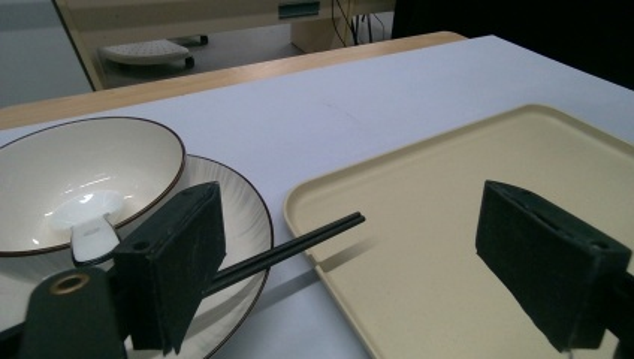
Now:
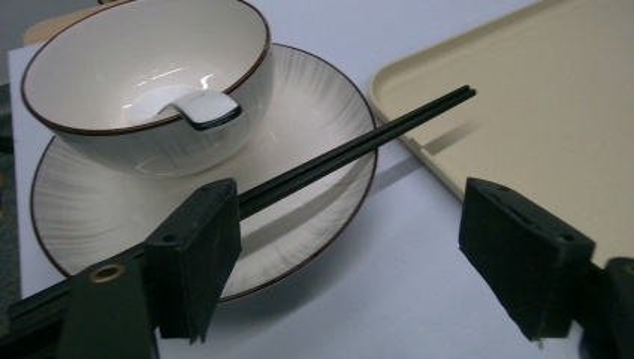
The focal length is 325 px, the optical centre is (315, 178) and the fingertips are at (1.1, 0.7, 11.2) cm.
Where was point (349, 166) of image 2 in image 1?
[250, 279]
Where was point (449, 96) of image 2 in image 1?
[345, 219]
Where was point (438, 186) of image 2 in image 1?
[329, 303]
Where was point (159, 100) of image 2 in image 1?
[84, 206]
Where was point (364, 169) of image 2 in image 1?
[255, 286]
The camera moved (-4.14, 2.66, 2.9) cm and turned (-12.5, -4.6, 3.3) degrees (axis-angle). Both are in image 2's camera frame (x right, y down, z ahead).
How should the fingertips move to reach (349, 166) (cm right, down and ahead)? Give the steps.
In image 1: (250, 279)
Lens distortion: small
Without the rotation = (250, 279) rotated by (12.5, 4.6, -3.3) degrees = (283, 207)
Shift in x = 283 - 349 = -66 px
Pixels from centre = 283 - 315 = -32 px
Depth = (focal length * move right - pixels from centre * move ahead) / shift = (325 * (-4.14) - (-32) * 2.9) / (-66) = (-1345.5 - (-92.8)) / (-66) = -1252.7 / (-66) = 19.0 cm
Right of the camera = (x - centre x) * depth / focal length = (349 - 315) * 19.0 / 325 = 2.0 cm
Down from the camera = (y - centre y) * depth / focal length = (166 - 178) * 19.0 / 325 = -0.7 cm
From the fingertips = (right, down, depth) - fingertips = (2.0, -0.7, 19.0) - (1.1, 0.7, 11.2) = (0.9, -1.4, 7.8) cm
Between the fingers? no
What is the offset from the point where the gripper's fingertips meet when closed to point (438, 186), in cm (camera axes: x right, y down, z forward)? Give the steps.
In image 1: (329, 303)
Lens distortion: small
Without the rotation = (329, 303) rotated by (12.5, 4.6, -3.3) degrees = (359, 226)
Shift in x = 359 - 438 = -79 px
Pixels from centre = 359 - 315 = 44 px
Depth = (focal length * move right - pixels from centre * move ahead) / shift = (325 * (-4.14) - 44 * 2.9) / (-79) = (-1345.5 - 127.6) / (-79) = -1473.1 / (-79) = 18.6 cm
Right of the camera = (x - centre x) * depth / focal length = (438 - 315) * 18.6 / 325 = 7.0 cm
Down from the camera = (y - centre y) * depth / focal length = (186 - 178) * 18.6 / 325 = 0.5 cm
From the fingertips = (right, down, depth) - fingertips = (7.0, 0.5, 18.6) - (1.1, 0.7, 11.2) = (5.9, -0.2, 7.4) cm
Between the fingers? no
